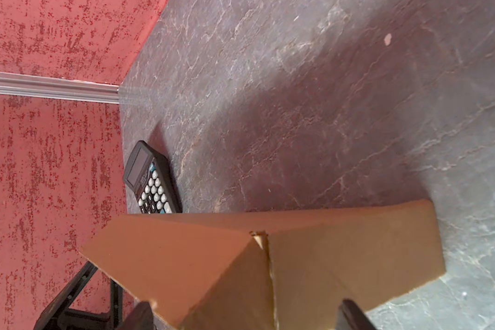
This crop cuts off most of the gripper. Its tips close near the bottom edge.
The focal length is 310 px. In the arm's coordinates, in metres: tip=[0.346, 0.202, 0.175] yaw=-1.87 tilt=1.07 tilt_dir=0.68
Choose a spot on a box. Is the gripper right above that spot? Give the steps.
Box: at (247, 279)
Going straight down, the gripper lands at: (466, 237)
Offset right in the image ~ -0.013 m
Offset up in the image ~ 0.004 m
Image right, in the arm's axes = (cos(yaw), sin(yaw)) = (cos(-1.87), sin(-1.87)) = (-0.295, -0.956)
Image up, in the arm's axes = (-sin(yaw), cos(yaw)) = (0.956, -0.295)
Move = offset right * image right + offset up * image up = -0.013 * (-0.295, -0.956) + 0.004 * (0.956, -0.295) = (0.008, 0.011) m
Target = tip + move = (0.346, 0.202) + (0.008, 0.011) = (0.354, 0.213) m
Length of the move = sqrt(0.008**2 + 0.011**2) = 0.014 m
Lined up (within 0.02 m)? 0.014 < 0.02, so yes
